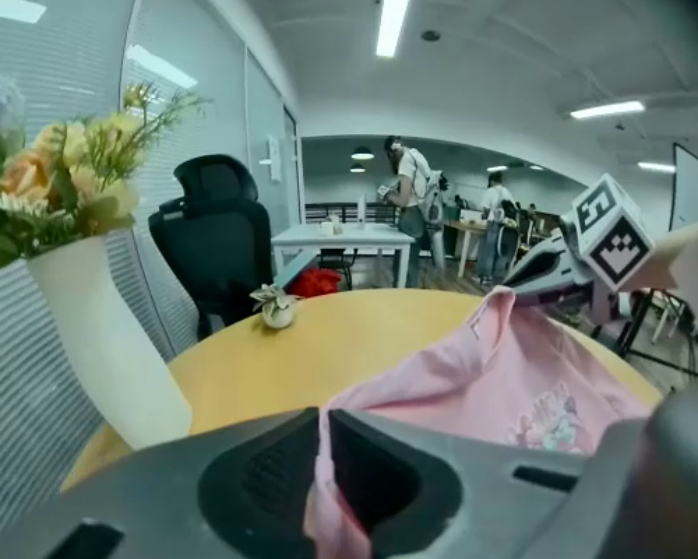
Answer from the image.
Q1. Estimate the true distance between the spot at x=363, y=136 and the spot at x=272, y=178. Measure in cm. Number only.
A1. 205

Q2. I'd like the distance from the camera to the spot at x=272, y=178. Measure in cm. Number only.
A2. 197

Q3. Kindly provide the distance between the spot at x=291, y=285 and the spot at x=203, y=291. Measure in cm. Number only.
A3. 34

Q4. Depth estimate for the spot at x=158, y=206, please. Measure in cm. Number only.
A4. 62

